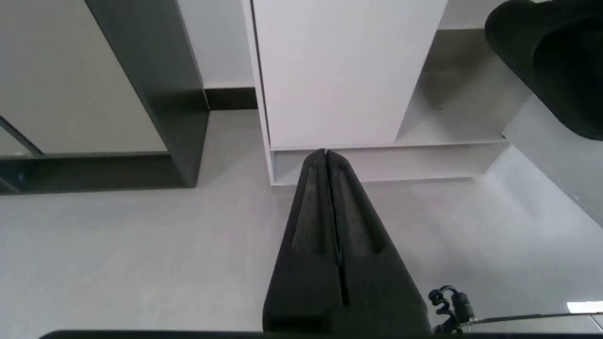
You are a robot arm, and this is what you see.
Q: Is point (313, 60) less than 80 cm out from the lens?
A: yes
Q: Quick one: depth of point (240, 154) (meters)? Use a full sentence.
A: The camera is separated from point (240, 154) by 0.735 m.
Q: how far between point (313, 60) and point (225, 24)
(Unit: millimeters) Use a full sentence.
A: Point (313, 60) and point (225, 24) sit about 321 mm from each other.
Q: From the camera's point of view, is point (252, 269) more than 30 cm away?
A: yes
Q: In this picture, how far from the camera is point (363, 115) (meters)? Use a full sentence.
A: The camera sees point (363, 115) at a depth of 0.526 m.
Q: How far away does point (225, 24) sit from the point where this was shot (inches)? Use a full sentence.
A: The depth of point (225, 24) is 25.7 in.
